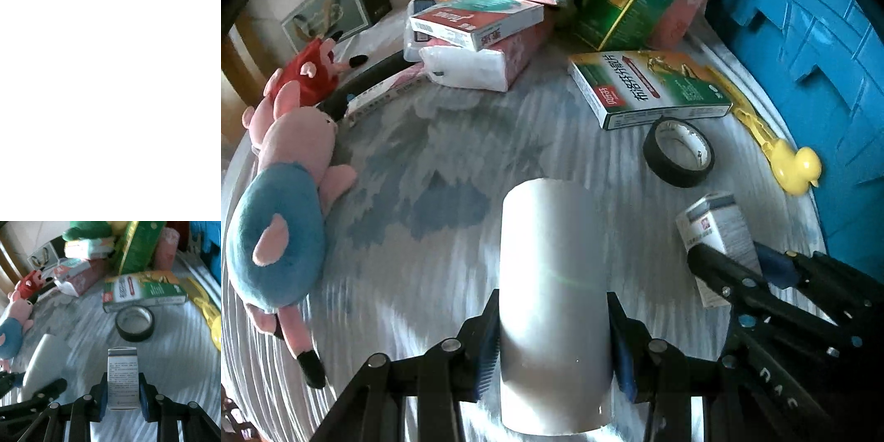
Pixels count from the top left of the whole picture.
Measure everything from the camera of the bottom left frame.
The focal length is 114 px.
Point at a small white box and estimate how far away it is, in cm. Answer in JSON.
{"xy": [122, 378], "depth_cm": 9.9}
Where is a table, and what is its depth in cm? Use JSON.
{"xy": [181, 367], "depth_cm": 12.7}
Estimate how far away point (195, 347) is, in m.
0.133
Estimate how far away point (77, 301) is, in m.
0.219
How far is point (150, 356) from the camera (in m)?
0.141
